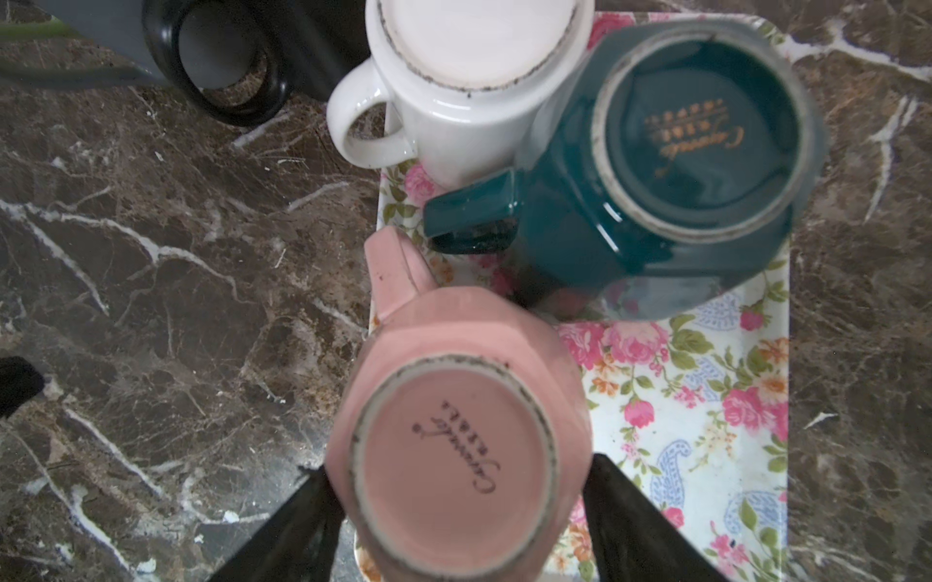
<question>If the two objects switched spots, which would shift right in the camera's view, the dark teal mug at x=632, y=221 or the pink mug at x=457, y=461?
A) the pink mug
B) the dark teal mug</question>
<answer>A)</answer>
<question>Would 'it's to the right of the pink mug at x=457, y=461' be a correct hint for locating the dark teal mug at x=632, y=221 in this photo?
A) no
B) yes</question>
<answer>B)</answer>
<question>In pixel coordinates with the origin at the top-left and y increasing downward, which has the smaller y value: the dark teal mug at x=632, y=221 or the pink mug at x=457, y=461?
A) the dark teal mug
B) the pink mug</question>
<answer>A)</answer>
